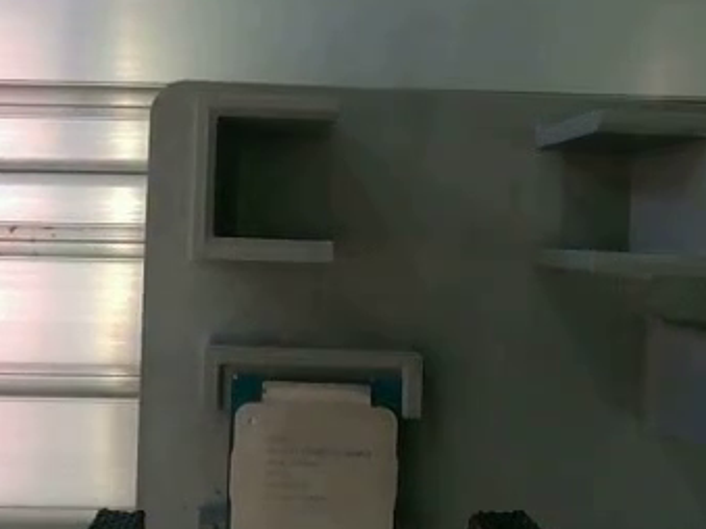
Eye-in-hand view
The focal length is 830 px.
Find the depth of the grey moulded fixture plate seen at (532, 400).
24.0 centimeters
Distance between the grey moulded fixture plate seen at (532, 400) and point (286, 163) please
9.6 centimeters
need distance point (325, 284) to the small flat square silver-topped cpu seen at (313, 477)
5.1 centimeters
